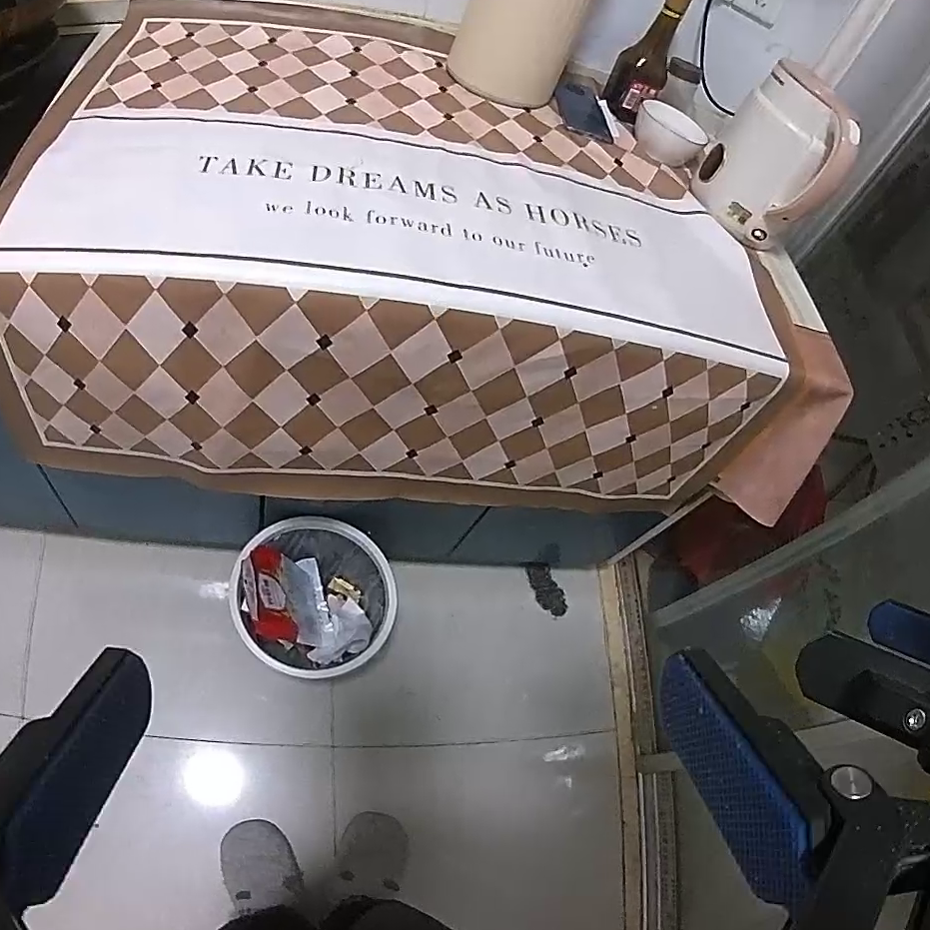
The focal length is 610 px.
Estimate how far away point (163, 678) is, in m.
0.99
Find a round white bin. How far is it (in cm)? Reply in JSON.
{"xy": [274, 534], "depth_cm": 90.3}
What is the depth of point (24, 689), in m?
0.91
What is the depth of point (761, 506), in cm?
73.6
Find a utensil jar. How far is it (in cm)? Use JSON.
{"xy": [523, 20], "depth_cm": 58.7}
